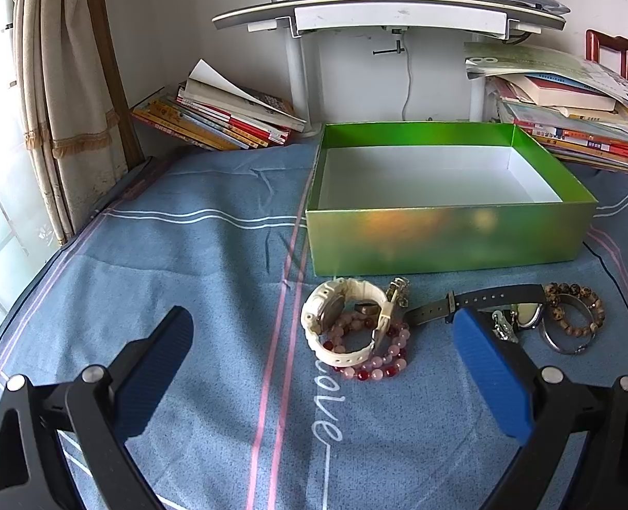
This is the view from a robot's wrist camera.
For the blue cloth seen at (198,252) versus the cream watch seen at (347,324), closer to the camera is the cream watch.
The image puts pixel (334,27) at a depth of 27.8cm.
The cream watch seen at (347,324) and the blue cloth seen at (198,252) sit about 19.0cm from each other.
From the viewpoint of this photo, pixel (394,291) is 24.0cm away.
